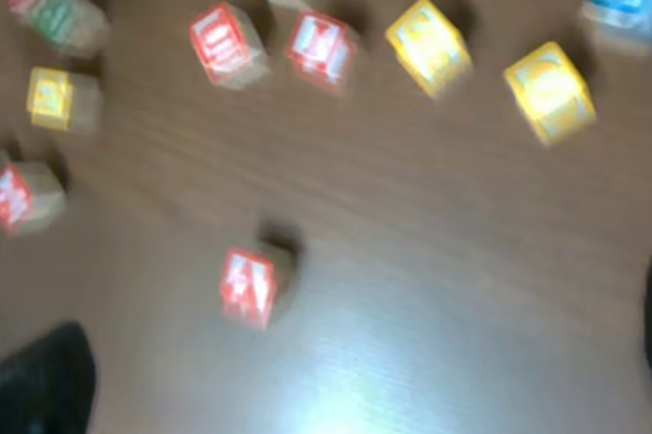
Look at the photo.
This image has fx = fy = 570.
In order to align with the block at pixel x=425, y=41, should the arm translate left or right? right
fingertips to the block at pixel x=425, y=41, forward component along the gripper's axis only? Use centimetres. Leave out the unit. 23.0
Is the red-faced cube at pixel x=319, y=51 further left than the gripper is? Yes
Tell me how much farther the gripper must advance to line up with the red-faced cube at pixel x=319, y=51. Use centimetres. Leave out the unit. 24.3
